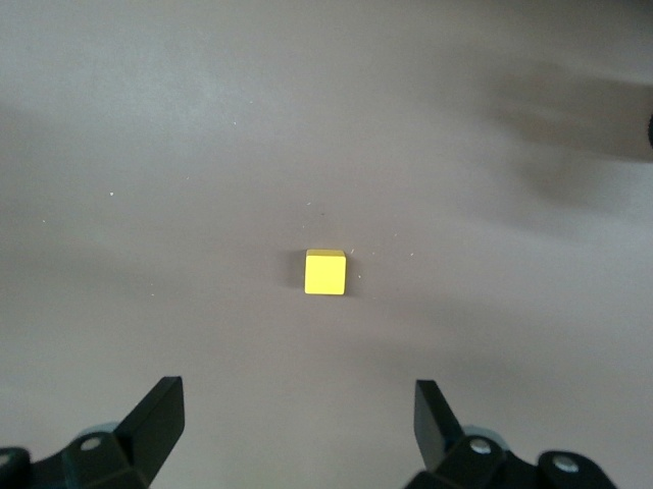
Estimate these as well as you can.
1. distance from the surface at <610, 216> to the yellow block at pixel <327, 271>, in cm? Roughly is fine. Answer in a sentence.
The distance of the surface at <610, 216> from the yellow block at pixel <327, 271> is about 39 cm.
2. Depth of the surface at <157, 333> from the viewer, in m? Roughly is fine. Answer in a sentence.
Relative to the camera, the surface at <157, 333> sits at a depth of 0.56 m.
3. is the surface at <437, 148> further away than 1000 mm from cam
no
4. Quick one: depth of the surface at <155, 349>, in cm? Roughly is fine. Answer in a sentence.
The surface at <155, 349> has a depth from the camera of 57 cm.
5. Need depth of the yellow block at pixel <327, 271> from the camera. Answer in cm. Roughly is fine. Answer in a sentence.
The depth of the yellow block at pixel <327, 271> is 49 cm.
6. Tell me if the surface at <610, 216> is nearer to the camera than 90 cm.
yes
